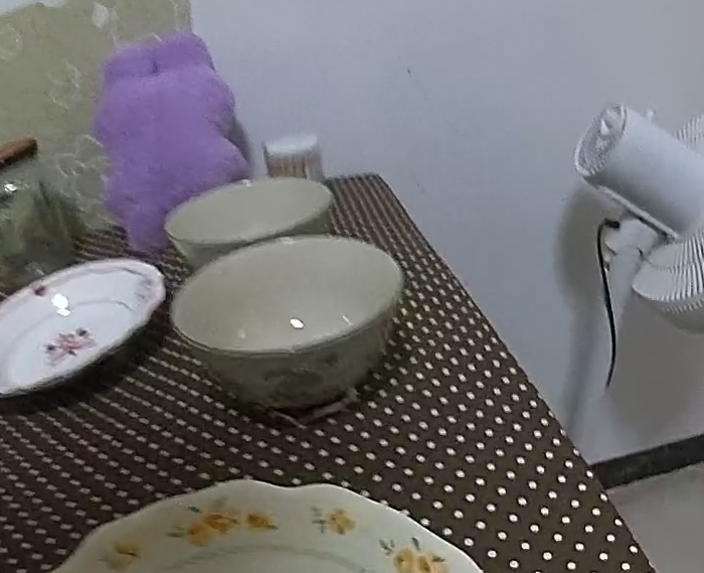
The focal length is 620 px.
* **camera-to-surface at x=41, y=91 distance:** 60.0 centimetres
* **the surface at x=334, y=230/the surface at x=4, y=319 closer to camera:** The surface at x=4, y=319
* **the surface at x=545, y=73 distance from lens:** 71.0 centimetres
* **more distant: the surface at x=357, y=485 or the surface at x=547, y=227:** The surface at x=547, y=227
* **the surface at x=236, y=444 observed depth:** 33.2 centimetres
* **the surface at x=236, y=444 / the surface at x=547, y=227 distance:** 60.6 centimetres
